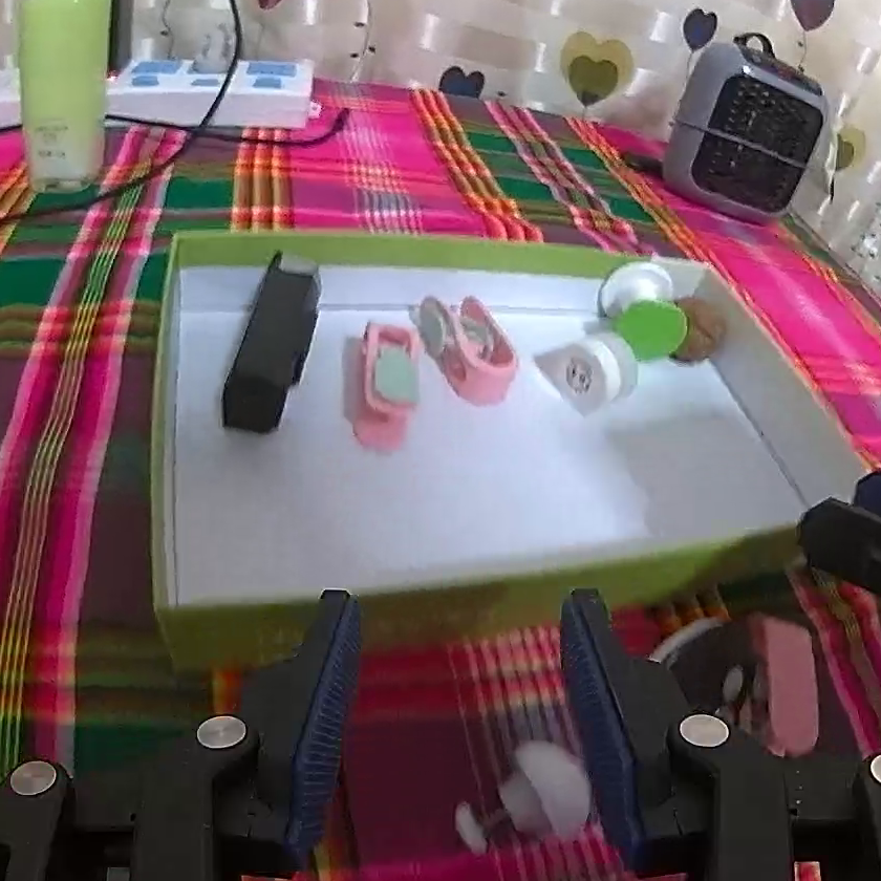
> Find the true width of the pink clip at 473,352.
28 millimeters
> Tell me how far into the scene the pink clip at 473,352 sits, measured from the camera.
226 millimeters
